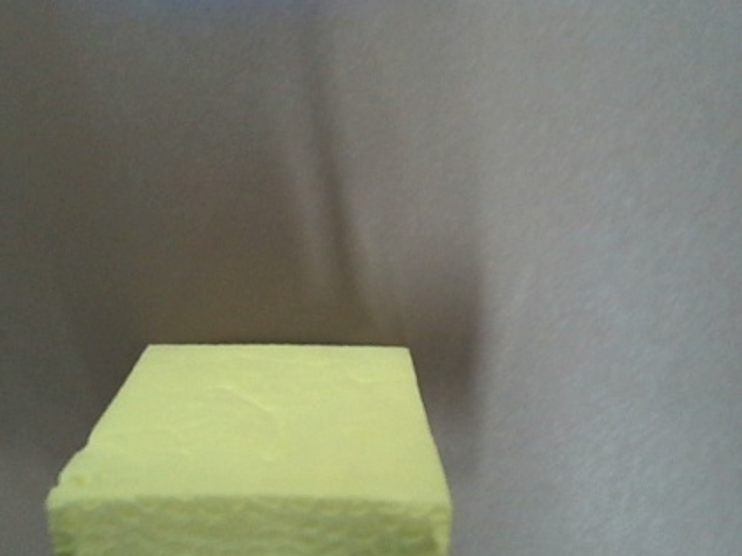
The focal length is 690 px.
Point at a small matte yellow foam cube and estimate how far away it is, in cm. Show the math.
Location: (249, 516)
Endpoints: (52, 532), (447, 532)
Size in pixels = 447 - 52 = 395 px
Real size ≈ 5.8 cm
Depth = focal length × real size / size in pixels = 690 × 5.8 / 395 = 10.1 cm
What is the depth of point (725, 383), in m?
0.148
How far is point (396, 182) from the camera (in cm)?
14.6
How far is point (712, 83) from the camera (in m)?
0.132
